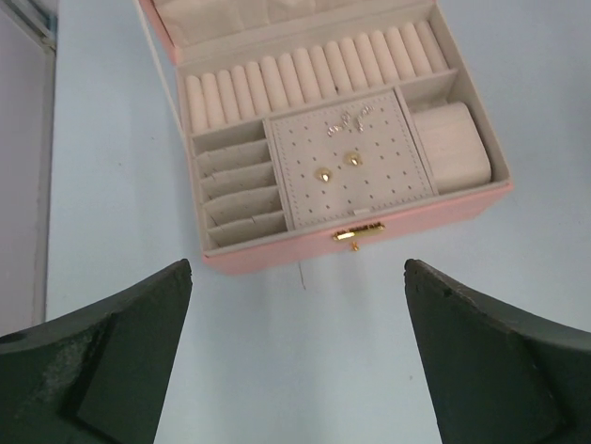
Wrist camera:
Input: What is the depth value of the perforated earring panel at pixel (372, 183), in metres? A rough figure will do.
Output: 0.27 m
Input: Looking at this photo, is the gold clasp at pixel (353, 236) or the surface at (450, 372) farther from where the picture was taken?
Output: The gold clasp at pixel (353, 236)
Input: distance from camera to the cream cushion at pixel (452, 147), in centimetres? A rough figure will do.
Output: 27 cm
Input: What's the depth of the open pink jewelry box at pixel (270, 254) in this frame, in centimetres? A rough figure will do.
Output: 28 cm
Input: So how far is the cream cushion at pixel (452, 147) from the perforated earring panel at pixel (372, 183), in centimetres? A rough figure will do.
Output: 7 cm
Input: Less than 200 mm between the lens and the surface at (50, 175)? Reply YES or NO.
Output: NO
